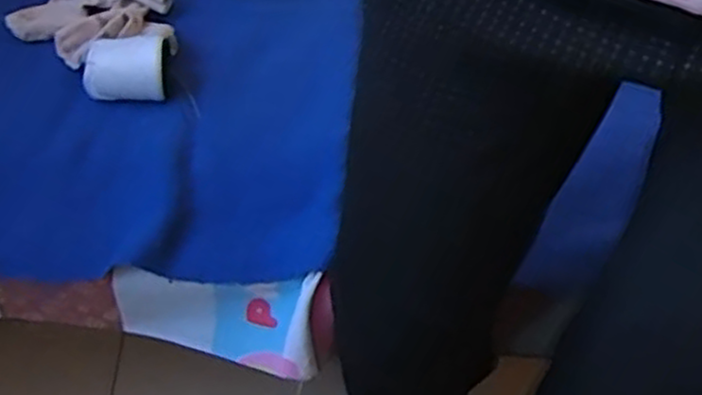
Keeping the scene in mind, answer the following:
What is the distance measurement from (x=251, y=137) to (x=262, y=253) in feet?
0.48

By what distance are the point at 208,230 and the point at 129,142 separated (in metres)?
0.14

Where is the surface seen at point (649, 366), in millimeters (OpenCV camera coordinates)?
(176, 100, 518)

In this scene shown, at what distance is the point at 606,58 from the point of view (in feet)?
1.44

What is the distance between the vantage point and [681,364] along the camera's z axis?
50.4 cm

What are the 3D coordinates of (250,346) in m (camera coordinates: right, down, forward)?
(-0.102, 0.148, 0.769)

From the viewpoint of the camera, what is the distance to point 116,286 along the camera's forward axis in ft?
2.42

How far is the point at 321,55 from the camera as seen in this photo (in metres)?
0.93

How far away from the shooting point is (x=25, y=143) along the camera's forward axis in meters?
0.81

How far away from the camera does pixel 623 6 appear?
0.42 meters

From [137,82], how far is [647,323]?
1.765 feet

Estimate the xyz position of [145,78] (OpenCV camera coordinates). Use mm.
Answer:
(-225, -129, 800)

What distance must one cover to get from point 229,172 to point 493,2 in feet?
1.38

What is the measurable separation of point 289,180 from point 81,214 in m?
0.22

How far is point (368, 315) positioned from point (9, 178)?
43.3 centimetres

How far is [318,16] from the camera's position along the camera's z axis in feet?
3.19

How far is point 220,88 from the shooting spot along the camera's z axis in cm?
87.6

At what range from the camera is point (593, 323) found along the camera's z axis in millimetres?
589
